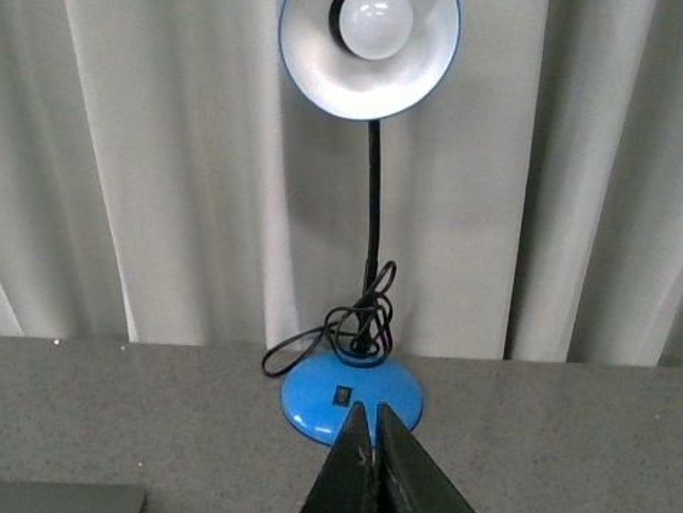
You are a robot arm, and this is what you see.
(1) depth of the spot at 602,111
Options: 0.50 metres | 0.29 metres
Solution: 0.50 metres
(2) depth of the spot at 437,389
Options: 1.17 metres | 0.58 metres
Solution: 0.58 metres
(3) depth of the spot at 527,204
Options: 1.13 metres | 0.58 metres
Solution: 0.58 metres
(4) depth of the spot at 299,347
Options: 0.62 metres | 0.31 metres | 0.16 metres | 1.25 metres
Solution: 0.62 metres
(5) depth of the spot at 153,161
Options: 1.56 metres | 1.09 metres | 0.53 metres | 0.76 metres
Solution: 0.53 metres
(6) depth of the spot at 443,373
Options: 1.25 metres | 0.61 metres | 5.33 metres | 2.58 metres
Solution: 0.61 metres
